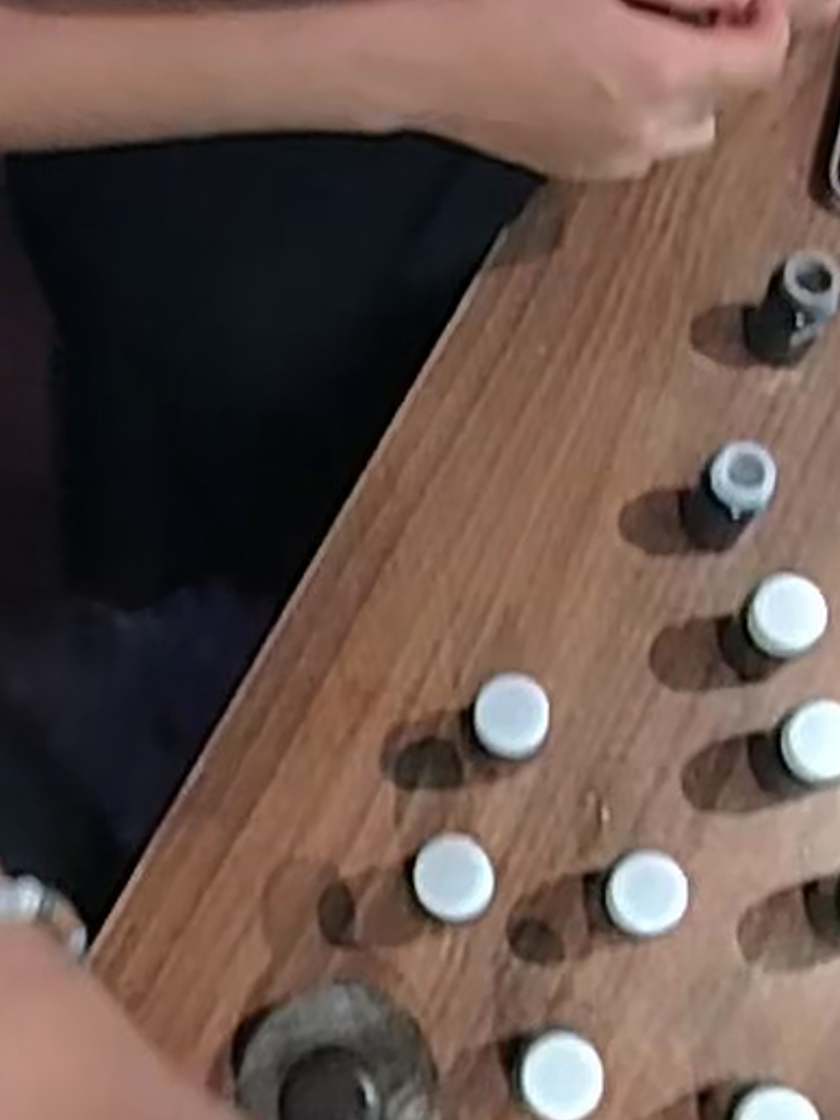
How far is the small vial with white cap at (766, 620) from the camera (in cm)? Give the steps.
Opposite edges: (730, 668), (817, 584)
Physical size ≈ 4.4 cm
Size in pixels = sqrt((817 - 730)^2 + (668 - 584)^2) = 121 px
Focal length ≈ 1550 px
Distance from the camera = focal length * physical size / size in pixels = 1550 * 4.4 / 121 = 56.4 cm
